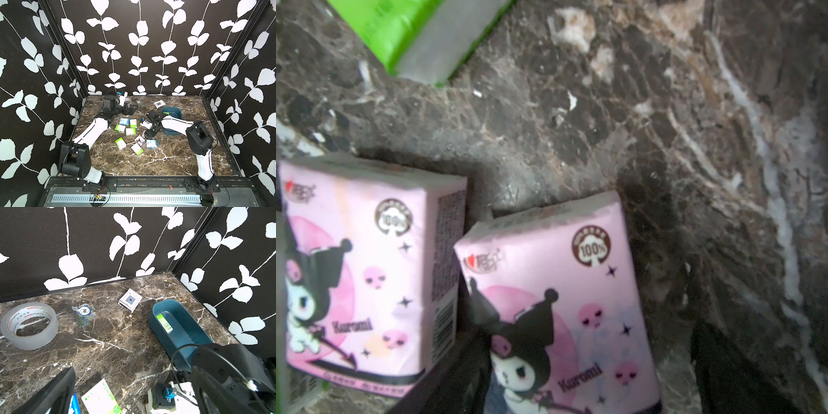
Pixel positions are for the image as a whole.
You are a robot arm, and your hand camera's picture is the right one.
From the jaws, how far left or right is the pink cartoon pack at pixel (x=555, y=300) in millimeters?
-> left 11 mm
